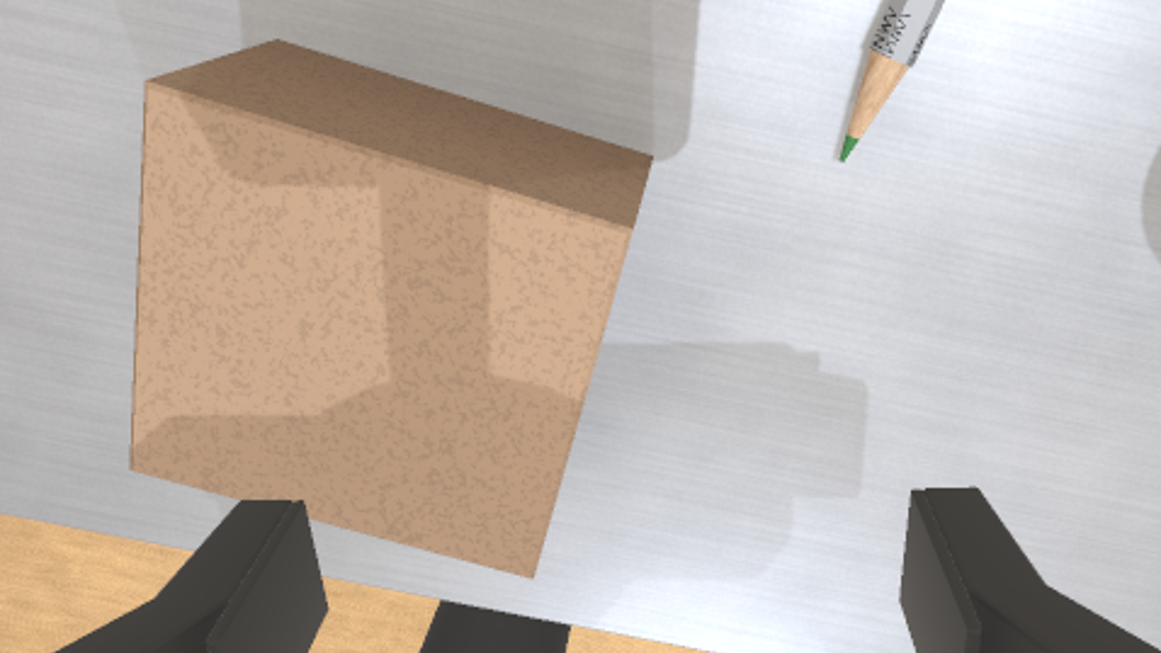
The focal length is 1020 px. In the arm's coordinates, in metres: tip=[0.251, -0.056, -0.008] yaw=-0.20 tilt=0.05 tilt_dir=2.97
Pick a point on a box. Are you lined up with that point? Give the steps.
Box: pixel (370, 297)
Where the gripper would land: (648, 331)
Error right in the picture: about -0.039 m
Error up in the picture: about 0.025 m
Picture right, in the arm's axes = (cos(yaw), sin(yaw)) = (cos(-0.20), sin(-0.20)) = (0.980, -0.199)
Picture up, in the arm's axes = (-sin(yaw), cos(yaw)) = (0.199, 0.980)
Move = error right * picture right + error up * picture up = -0.039 * (0.980, -0.199) + 0.025 * (0.199, 0.980) = (-0.033, 0.032) m
New position = tip + move = (0.251, -0.056) + (-0.033, 0.032) = (0.218, -0.024) m
Distance to move = sqrt((-0.033)^2 + 0.032^2) = 0.046 m
Lined up (within 0.02 m)? 0.046 >= 0.02, so no
